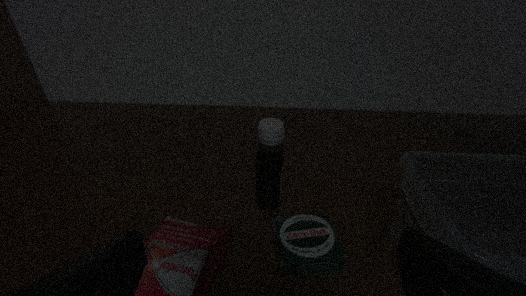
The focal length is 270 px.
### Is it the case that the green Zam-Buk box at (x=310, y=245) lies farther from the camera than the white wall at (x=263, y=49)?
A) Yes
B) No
B

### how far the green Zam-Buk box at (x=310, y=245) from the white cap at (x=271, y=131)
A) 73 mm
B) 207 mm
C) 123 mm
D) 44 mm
C

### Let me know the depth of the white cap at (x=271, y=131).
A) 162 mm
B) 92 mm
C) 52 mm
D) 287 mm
D

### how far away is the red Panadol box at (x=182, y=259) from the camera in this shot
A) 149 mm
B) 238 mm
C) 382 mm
B

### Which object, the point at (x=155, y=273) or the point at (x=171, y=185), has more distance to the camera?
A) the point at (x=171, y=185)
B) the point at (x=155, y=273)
A

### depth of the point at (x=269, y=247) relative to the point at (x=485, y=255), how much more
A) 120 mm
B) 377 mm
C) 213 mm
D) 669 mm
A

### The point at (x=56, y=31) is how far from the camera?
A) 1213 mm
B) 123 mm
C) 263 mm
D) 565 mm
D

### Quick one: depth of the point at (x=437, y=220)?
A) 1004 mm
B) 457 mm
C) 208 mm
C

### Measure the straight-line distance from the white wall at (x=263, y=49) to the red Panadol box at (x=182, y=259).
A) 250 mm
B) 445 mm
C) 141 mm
B

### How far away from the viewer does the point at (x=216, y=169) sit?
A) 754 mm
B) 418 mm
B

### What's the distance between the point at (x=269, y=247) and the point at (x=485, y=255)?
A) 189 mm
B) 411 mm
A

